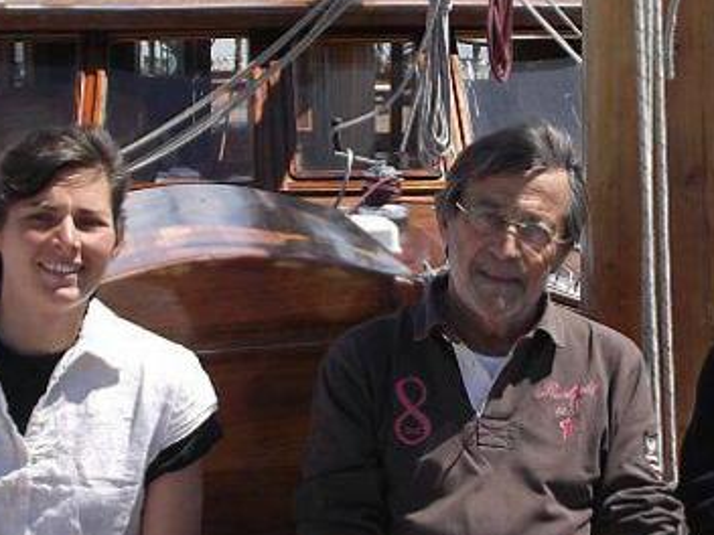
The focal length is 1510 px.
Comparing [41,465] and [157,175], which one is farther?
[157,175]

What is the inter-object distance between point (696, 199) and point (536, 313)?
0.54 m

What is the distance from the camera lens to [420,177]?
19.9 feet

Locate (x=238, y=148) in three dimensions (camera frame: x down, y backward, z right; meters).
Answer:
(-0.47, -6.07, -0.47)

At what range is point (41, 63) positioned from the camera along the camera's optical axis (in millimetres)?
6405

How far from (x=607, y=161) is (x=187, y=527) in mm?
1108

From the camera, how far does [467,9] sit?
625 centimetres

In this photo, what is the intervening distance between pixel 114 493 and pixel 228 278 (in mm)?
507

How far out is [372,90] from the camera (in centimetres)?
615

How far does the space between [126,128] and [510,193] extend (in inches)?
156

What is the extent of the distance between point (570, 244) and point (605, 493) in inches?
16.6

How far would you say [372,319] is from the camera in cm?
280

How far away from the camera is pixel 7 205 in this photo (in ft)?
7.93

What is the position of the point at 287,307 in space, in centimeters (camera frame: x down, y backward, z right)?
(7, -281, -13)

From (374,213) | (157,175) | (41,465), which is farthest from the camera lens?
(157,175)

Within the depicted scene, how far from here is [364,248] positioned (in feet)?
10.3

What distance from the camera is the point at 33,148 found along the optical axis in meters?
2.42

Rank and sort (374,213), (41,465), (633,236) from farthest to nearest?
(374,213) > (633,236) > (41,465)

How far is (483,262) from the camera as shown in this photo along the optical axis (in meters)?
2.47

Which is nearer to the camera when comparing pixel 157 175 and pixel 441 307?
pixel 441 307

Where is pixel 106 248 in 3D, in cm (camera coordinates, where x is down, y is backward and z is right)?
(-3, -243, -40)

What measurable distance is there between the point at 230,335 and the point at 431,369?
1.56 ft

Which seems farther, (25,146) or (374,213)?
(374,213)
